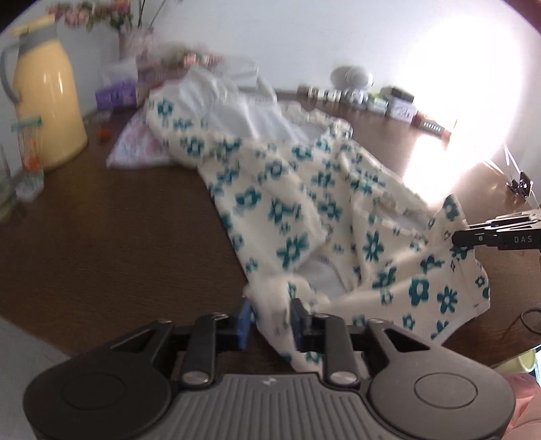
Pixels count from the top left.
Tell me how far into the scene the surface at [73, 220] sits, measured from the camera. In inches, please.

10.6

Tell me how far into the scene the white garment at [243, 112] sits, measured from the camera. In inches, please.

13.8

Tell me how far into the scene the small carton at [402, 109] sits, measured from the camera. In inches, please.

24.5

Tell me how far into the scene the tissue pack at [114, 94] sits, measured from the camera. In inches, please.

19.6

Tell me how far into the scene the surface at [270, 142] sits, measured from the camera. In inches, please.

13.6

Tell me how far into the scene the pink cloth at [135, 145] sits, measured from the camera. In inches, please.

13.5

